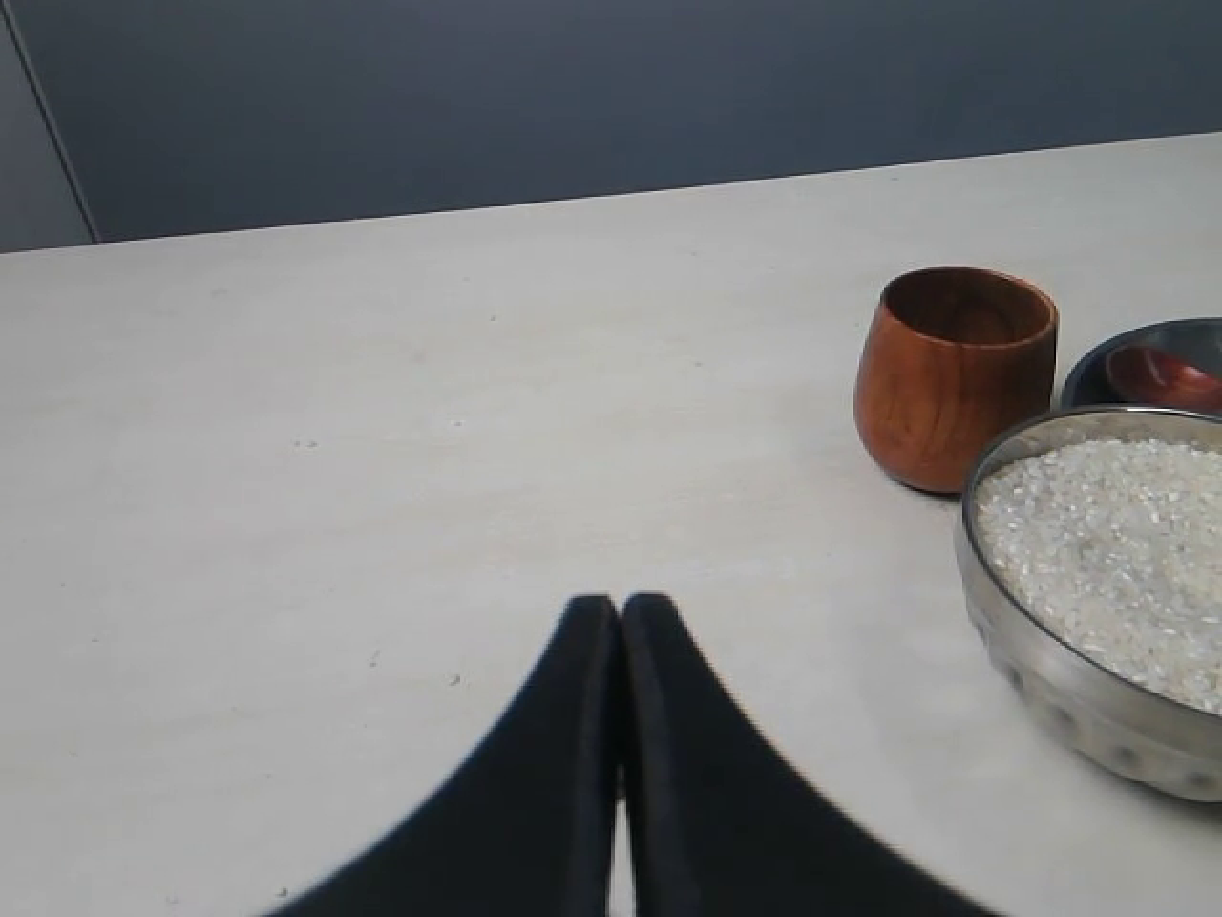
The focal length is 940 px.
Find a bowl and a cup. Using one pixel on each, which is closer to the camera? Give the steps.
Bowl: at (1070, 677), depth ≈ 25.0 cm
Cup: at (953, 375), depth ≈ 35.3 cm
Compare the depths: 25.0 < 35.3
Closer to the camera: bowl
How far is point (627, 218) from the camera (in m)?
0.645
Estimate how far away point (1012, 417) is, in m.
0.363
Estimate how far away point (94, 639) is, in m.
0.352
